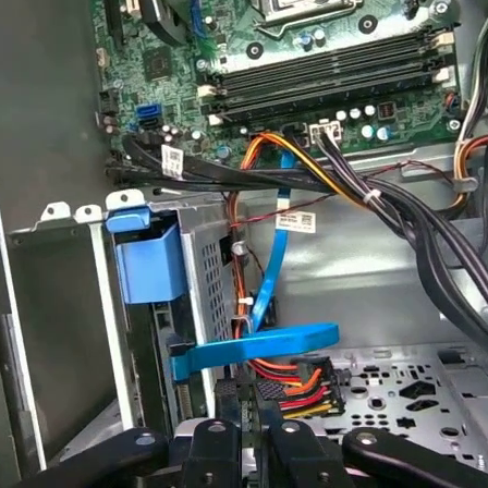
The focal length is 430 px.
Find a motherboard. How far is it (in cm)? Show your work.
Pixel: (215, 55)
Edge pixels: (98, 65), (454, 65)
Size in the image = 454 - 98 = 356 px
Actual size ≈ 24.3 cm
Distance = focal length * actual size / size in the image = 430 * 24.3 / 356 = 29.4 cm
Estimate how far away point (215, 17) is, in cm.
30.4
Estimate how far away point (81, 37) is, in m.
0.31
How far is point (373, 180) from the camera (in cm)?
24.5
